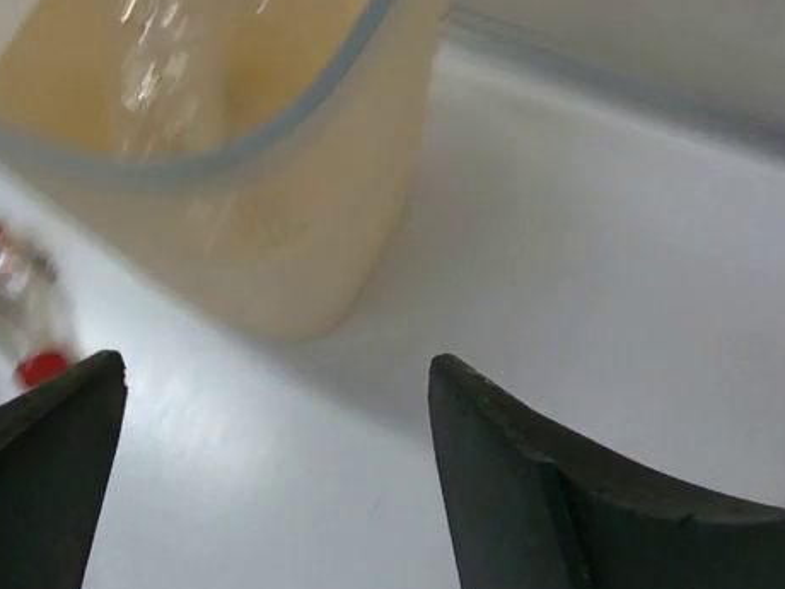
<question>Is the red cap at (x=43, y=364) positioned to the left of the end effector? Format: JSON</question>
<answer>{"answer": true}</answer>
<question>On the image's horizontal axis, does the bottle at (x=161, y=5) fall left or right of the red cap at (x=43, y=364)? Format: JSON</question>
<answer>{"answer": "right"}</answer>
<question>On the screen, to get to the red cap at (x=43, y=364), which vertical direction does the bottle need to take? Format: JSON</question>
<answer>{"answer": "down"}</answer>
